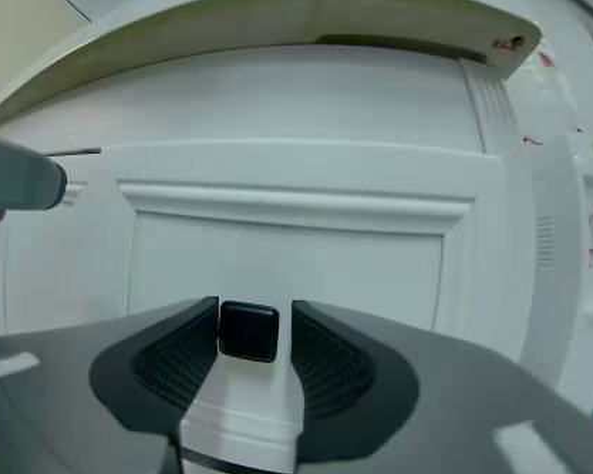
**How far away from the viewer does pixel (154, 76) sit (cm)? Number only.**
13.9

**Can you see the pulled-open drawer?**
No.

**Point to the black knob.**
(246, 328)

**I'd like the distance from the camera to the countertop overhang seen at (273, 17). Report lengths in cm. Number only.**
11.0

